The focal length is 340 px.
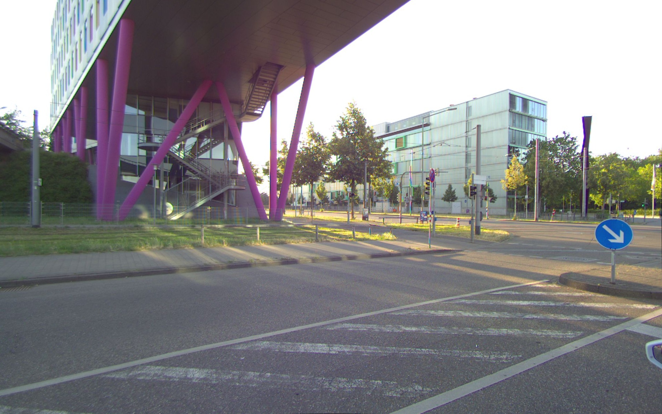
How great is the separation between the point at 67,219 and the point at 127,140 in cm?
1392

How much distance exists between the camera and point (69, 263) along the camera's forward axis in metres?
8.34

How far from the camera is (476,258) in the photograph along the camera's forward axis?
432 inches

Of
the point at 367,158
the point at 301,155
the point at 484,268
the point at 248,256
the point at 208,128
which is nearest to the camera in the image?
the point at 484,268

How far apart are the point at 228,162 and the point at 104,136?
463 inches

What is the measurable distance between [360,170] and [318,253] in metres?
27.7

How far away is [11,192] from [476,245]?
112ft

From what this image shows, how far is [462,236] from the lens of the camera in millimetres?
19265

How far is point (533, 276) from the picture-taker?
7.93 meters

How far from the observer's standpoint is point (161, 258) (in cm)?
933

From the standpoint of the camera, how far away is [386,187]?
192ft

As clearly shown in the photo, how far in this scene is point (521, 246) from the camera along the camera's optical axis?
49.2 feet

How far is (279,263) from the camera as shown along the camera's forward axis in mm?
9560

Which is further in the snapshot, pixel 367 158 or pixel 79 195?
pixel 367 158

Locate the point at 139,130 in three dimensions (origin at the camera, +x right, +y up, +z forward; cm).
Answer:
(-1700, 658, 2967)

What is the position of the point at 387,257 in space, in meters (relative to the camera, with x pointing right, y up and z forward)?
(1.75, -1.50, 11.02)

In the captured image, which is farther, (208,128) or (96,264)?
(208,128)

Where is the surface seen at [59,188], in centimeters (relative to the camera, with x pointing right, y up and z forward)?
(-2298, 166, 2848)

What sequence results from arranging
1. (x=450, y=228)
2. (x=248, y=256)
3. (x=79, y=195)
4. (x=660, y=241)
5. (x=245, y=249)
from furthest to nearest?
(x=79, y=195) > (x=450, y=228) > (x=660, y=241) > (x=245, y=249) > (x=248, y=256)

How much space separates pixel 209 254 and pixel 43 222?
16359 mm

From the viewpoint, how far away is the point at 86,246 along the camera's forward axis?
10.4 metres

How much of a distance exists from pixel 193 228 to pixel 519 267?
1768cm

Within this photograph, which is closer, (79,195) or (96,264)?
(96,264)
